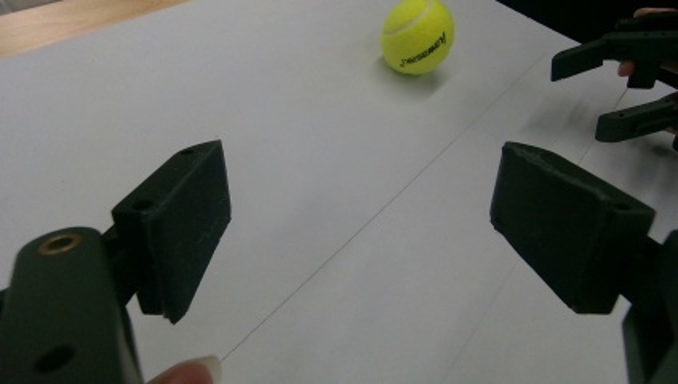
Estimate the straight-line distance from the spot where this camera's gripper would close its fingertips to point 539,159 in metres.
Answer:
0.051

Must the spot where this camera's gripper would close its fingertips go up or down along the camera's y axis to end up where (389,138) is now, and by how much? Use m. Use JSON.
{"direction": "up", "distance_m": 0.040}

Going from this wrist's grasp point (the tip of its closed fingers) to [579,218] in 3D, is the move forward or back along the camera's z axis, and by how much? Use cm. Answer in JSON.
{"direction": "back", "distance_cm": 3.3}

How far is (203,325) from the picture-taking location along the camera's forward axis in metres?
0.185

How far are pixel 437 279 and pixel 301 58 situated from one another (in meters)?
0.236

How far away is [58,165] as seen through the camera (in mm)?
228

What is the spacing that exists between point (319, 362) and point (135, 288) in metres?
0.135

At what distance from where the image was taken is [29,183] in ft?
0.713

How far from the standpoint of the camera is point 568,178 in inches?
3.07

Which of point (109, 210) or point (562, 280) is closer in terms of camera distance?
point (562, 280)

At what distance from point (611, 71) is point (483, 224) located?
315 millimetres

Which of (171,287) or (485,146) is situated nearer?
(171,287)

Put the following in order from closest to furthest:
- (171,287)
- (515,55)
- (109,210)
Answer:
(171,287)
(109,210)
(515,55)

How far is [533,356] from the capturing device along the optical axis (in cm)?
20.5

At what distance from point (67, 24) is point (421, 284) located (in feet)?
1.350

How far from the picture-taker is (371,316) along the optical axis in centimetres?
20.3

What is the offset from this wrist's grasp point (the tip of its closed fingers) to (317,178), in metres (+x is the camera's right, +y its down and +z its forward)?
(-0.020, -0.005, 0.146)

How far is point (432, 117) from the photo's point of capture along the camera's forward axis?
1.028 ft

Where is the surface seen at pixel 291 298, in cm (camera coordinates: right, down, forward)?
(-2.7, 6.2, 20.1)

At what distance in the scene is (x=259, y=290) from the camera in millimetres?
201

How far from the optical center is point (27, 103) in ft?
0.834

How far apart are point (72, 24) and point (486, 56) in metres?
0.434

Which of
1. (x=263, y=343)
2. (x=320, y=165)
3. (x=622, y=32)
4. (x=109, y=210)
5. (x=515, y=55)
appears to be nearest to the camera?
(x=263, y=343)

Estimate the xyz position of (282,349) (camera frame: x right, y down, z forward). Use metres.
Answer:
(-0.030, 0.084, 0.185)

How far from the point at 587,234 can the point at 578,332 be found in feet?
0.636

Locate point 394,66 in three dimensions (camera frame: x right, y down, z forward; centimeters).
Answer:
(5.2, -11.8, 32.6)
